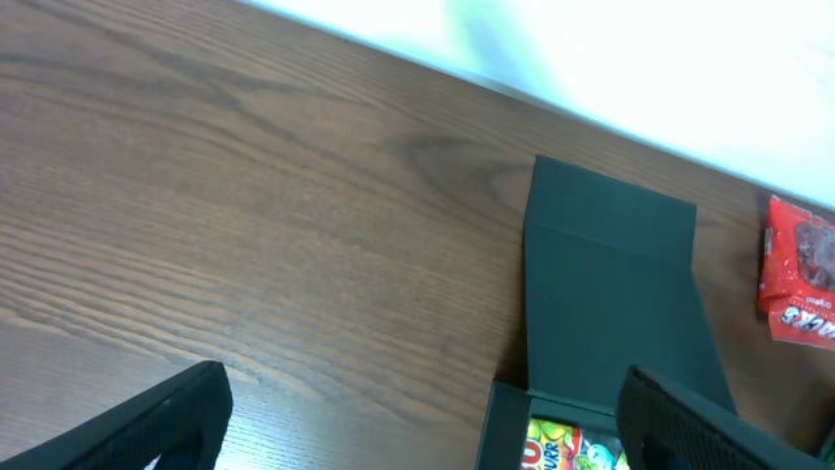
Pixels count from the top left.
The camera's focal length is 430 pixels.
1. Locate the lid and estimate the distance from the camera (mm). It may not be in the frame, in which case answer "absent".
(613, 300), 411mm
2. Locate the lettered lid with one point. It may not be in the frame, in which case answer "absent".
absent
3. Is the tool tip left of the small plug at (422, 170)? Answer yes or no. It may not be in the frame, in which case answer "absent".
absent
